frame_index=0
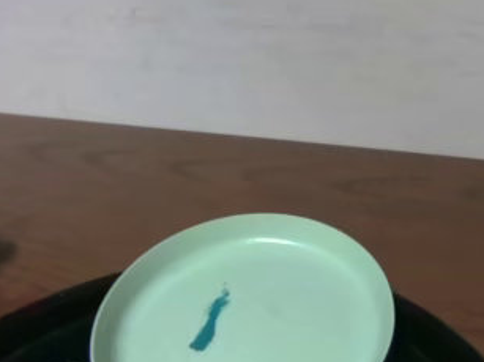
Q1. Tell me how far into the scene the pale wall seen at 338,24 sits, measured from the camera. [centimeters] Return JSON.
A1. {"result_cm": 56.6}

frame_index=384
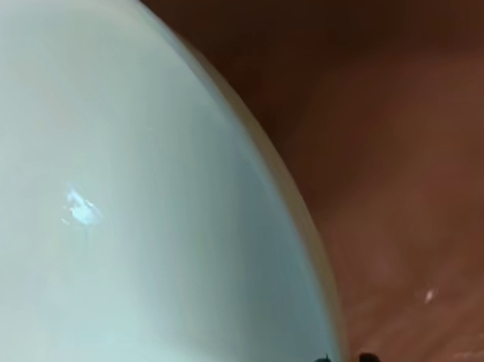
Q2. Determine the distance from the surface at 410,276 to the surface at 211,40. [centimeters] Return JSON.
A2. {"result_cm": 15.3}

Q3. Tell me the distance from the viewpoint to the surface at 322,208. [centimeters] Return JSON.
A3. {"result_cm": 24.3}

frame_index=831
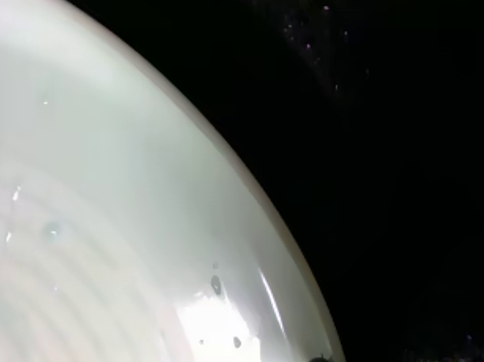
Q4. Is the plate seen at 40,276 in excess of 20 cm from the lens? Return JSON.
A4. {"result": false}

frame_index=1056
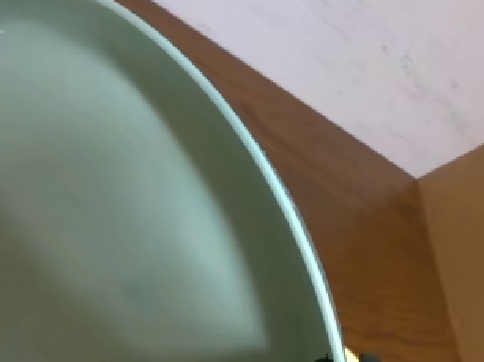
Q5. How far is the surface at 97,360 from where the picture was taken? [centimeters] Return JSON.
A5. {"result_cm": 14.1}

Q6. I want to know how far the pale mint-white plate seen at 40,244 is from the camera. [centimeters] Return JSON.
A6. {"result_cm": 14.5}

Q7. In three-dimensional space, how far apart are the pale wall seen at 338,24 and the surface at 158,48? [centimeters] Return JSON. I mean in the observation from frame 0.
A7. {"result_cm": 22.7}

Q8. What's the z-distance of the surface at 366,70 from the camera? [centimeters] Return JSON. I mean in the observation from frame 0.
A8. {"result_cm": 57.4}

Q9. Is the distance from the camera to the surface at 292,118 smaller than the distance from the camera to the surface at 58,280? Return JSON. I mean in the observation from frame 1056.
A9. {"result": false}

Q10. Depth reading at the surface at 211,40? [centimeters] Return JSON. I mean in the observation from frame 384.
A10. {"result_cm": 26.9}

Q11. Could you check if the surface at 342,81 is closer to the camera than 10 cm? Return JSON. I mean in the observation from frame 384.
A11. {"result": false}

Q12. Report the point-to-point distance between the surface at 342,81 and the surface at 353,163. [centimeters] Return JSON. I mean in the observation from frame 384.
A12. {"result_cm": 3.8}

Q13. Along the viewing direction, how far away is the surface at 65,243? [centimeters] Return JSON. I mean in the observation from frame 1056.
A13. {"result_cm": 14.2}

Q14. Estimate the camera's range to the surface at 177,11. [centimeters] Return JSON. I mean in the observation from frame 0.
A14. {"result_cm": 63.3}

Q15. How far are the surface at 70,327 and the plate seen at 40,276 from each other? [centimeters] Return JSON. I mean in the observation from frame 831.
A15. {"result_cm": 1.3}

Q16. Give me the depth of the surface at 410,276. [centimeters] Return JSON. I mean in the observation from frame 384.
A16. {"result_cm": 22.5}

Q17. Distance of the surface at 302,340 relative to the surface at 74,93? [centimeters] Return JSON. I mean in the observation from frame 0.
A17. {"result_cm": 53.9}

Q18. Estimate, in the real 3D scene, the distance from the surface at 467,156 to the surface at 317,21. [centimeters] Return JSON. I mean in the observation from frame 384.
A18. {"result_cm": 9.4}

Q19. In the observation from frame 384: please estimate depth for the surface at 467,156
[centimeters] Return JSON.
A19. {"result_cm": 21.2}

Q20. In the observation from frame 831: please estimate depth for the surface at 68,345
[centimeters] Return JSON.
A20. {"result_cm": 11.5}

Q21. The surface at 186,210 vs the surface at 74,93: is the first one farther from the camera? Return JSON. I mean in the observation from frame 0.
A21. {"result": false}

